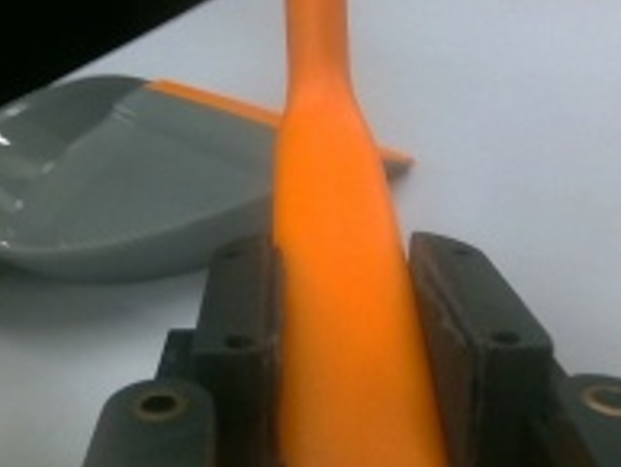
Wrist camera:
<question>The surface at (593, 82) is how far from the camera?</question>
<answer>29.5 centimetres.</answer>
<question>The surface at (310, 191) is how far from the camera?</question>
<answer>10.9 centimetres.</answer>
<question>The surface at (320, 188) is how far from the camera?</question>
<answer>10.9 centimetres.</answer>
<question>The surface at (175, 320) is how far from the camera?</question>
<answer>22.9 centimetres.</answer>
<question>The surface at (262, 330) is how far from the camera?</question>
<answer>7.9 centimetres.</answer>
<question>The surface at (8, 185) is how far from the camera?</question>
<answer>30.0 centimetres.</answer>
